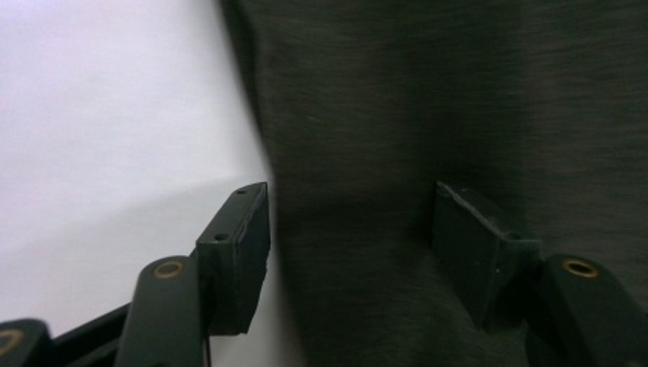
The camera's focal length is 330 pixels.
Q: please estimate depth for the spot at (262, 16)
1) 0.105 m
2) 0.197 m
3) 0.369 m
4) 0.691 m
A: 1
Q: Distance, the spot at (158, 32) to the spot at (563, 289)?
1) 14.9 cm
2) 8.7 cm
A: 1
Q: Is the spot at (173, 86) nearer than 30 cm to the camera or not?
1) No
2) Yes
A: 2
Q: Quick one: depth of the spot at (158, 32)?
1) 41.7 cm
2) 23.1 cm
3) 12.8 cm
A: 3
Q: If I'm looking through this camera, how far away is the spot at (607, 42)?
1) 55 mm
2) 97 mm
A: 2
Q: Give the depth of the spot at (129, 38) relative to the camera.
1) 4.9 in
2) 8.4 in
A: 1
